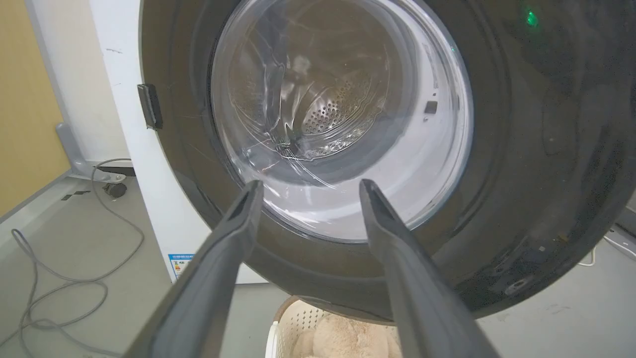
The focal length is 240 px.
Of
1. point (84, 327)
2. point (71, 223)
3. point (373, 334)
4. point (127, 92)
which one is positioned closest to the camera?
point (127, 92)

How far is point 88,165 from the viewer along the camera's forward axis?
0.88m

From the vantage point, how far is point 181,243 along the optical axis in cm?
49.7

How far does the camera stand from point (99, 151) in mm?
908

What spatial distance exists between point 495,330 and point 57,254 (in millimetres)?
1183

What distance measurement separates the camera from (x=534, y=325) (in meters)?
0.58

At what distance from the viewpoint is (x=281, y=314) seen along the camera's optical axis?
413mm

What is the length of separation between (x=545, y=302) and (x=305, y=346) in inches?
27.18

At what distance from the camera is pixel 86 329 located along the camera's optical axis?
492 mm

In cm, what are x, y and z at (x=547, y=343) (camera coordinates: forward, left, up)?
(53.9, -56.7, -41.4)

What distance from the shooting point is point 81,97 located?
79.8 centimetres

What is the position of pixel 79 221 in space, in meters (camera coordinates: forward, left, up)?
(0.757, 0.766, -0.159)

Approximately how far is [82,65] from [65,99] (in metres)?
0.15

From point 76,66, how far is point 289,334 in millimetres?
1019

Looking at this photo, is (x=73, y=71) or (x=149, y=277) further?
(x=73, y=71)

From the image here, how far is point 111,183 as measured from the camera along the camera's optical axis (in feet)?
2.87

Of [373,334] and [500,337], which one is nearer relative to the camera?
[373,334]

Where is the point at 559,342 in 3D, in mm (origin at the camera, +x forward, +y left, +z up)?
(542, -602, -417)

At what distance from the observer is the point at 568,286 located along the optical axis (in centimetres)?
67.9

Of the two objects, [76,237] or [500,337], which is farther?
[76,237]

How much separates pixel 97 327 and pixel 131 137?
453mm

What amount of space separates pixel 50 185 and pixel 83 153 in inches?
6.60

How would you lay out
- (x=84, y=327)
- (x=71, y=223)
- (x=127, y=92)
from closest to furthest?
(x=127, y=92) < (x=84, y=327) < (x=71, y=223)
